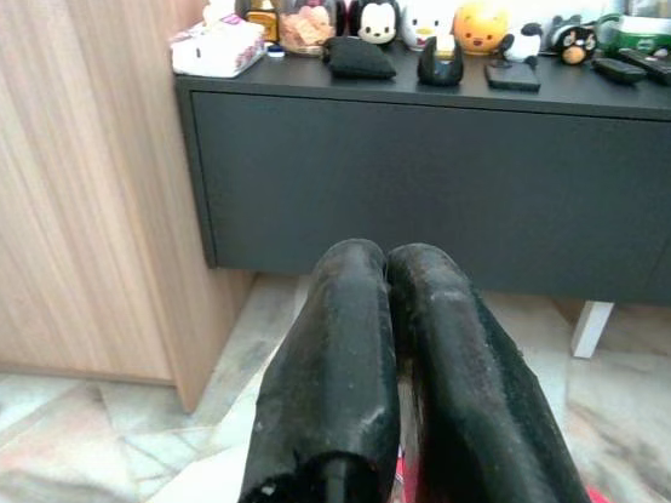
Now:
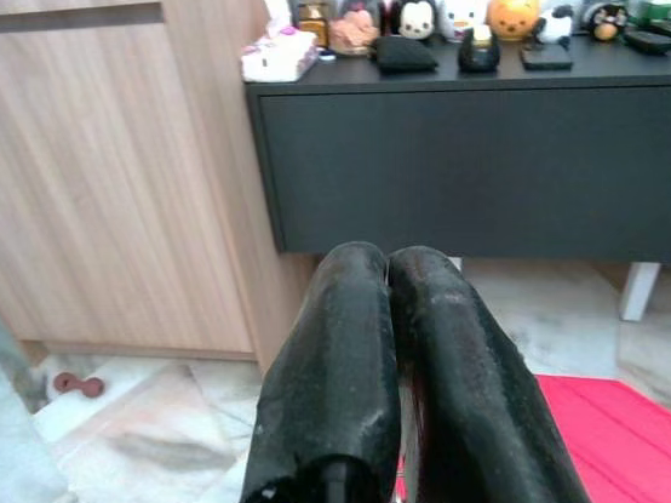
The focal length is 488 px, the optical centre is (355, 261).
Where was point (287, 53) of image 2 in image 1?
[226, 45]
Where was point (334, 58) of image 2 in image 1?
[283, 56]
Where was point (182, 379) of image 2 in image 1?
[89, 406]
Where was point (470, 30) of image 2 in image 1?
[433, 40]
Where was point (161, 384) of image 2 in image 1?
[64, 411]
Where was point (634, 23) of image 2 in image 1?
[602, 49]
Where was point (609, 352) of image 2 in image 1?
[559, 390]
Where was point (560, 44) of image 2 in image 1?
[527, 63]
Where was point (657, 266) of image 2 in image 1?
[612, 303]
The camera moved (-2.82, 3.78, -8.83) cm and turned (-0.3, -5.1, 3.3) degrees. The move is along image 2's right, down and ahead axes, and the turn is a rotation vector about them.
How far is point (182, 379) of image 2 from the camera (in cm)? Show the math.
In image 1: (89, 406)
Lens distortion: small
Corrected for the turn = (89, 406) rotated by (0.3, 5.1, -3.3) degrees = (151, 410)
Disparity in x = 151 - 182 = -31 px
Pixels from centre = 151 - 355 = -204 px
Depth = (focal length * move right - pixels from centre * move ahead) / disparity = (488 * (-2.82) - (-204) * (-8.83)) / (-31) = (-1376.16 - 1801.32) / (-31) = -3177.48 / (-31) = 102.5 cm
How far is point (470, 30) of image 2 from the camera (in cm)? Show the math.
In image 1: (433, 40)
Lens distortion: small
Corrected for the turn = (433, 40) rotated by (0.3, 5.1, -3.3) degrees = (465, 28)
Disparity in x = 465 - 470 = -5 px, too small to triangulate
Estimated depth: about 79.3 cm
